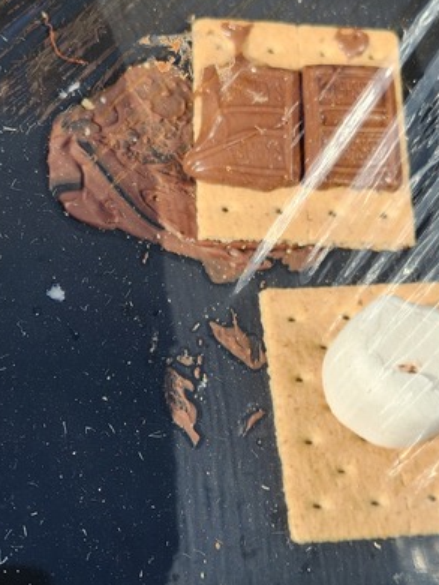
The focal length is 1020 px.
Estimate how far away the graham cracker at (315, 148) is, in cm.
28.5
